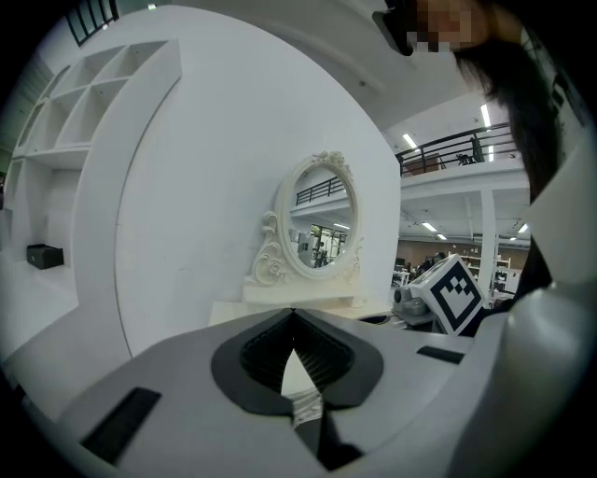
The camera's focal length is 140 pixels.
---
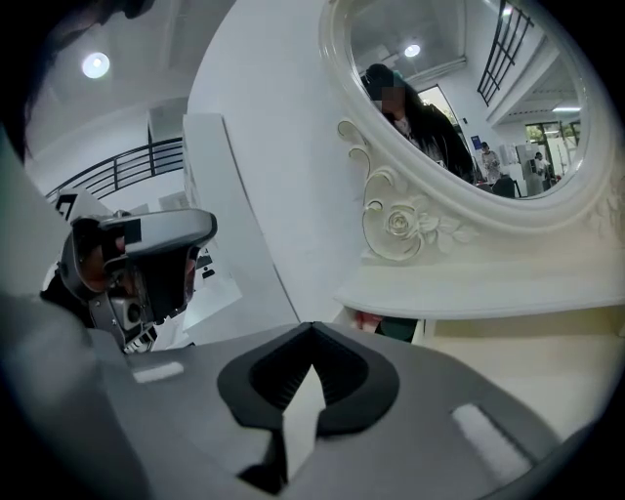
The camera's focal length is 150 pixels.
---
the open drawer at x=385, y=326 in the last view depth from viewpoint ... 0.213 metres
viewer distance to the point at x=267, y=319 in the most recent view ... 0.839 metres
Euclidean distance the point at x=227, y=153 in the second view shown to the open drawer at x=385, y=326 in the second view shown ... 1.072 metres
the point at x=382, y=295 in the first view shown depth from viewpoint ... 1.096 metres
